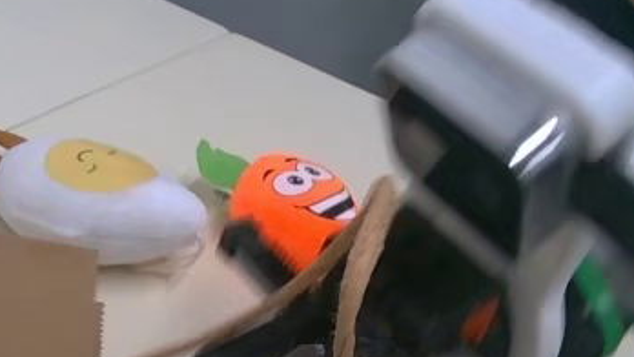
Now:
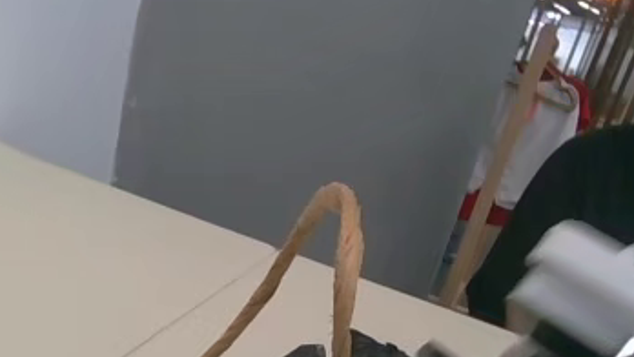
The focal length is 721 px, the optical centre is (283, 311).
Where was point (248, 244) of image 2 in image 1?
[194, 22]
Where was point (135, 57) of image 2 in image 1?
out of view
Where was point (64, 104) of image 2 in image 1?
out of view
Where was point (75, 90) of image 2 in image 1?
out of view
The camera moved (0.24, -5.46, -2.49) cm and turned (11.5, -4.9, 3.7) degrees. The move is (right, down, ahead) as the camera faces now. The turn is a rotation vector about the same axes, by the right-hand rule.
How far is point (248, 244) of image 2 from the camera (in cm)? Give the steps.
Match in image 1: (194, 22)
Lens distortion: small
Corrected for the turn = (194, 22) rotated by (-11.5, 4.9, -3.7) degrees = (247, 185)
Shift in y = 185 − 244 = -59 px
Pixels from centre = 185 − 311 = -126 px
Depth = (focal length × move down − pixels from centre × move ahead) / shift = (721 × (-5.46) − (-126) × (-2.49)) / (-59) = (-3936.66 − 313.74) / (-59) = -4250.4 / (-59) = 72.0 cm
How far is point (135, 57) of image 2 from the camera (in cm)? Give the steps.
Match in image 1: out of view, so can't triangulate
Estimated depth ≈ 94.5 cm
